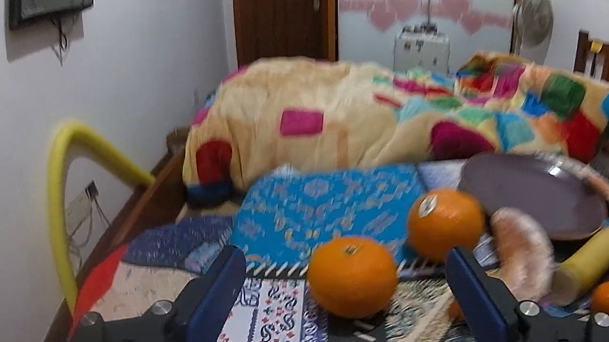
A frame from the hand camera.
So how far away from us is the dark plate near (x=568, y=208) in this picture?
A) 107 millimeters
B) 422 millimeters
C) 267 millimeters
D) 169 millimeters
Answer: C
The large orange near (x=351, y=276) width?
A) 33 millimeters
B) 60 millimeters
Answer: B
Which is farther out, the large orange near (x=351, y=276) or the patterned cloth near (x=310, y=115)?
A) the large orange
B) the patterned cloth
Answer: B
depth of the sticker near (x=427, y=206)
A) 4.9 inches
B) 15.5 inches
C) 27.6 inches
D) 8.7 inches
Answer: D
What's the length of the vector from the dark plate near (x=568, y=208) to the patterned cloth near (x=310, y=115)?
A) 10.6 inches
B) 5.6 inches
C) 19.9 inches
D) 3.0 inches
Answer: C
